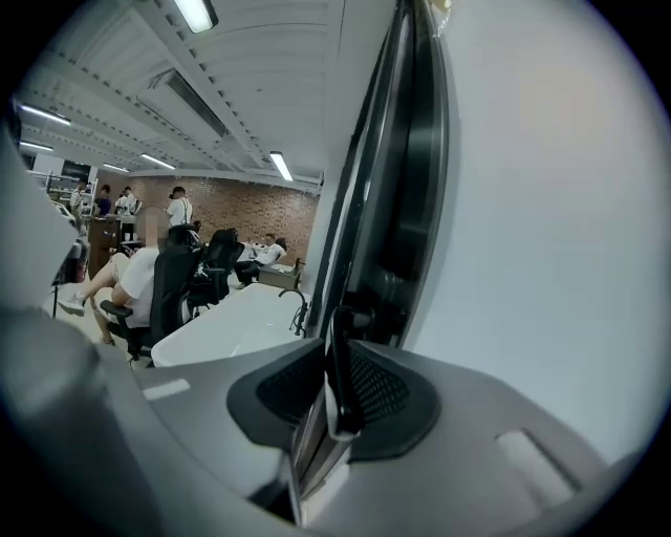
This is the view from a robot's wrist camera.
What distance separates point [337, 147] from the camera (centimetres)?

202 cm

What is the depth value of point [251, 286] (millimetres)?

1708 mm

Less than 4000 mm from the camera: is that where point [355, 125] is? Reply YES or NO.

YES

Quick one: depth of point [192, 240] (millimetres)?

755 mm

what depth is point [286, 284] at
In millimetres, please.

1990 mm

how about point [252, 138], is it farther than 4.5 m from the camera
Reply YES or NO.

NO

